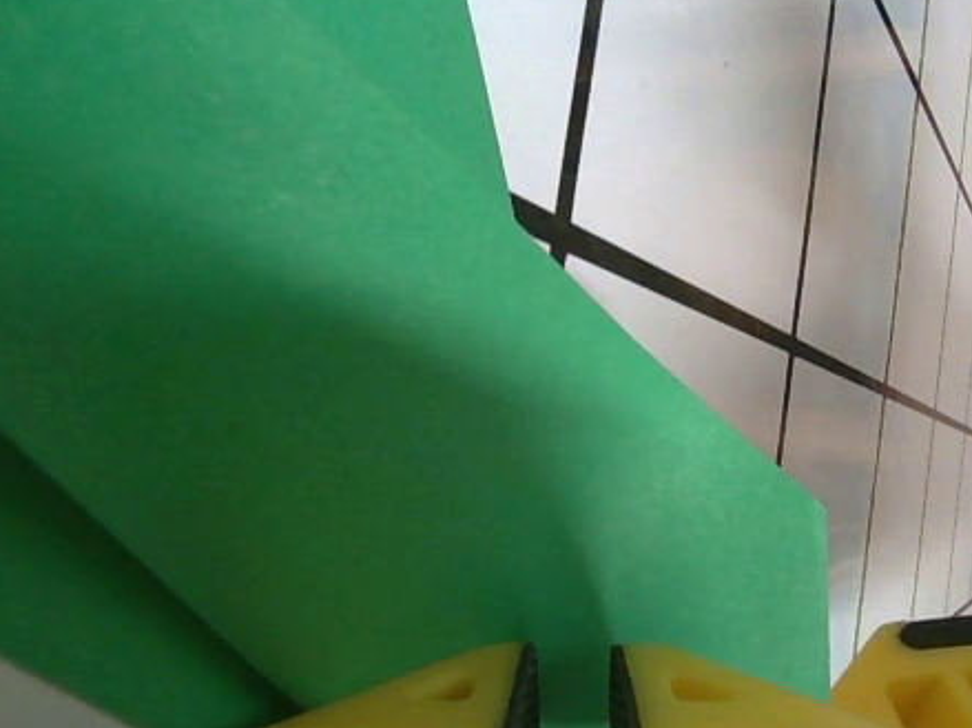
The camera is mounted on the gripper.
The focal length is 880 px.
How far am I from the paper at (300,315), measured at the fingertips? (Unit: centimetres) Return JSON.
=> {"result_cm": 5.0}
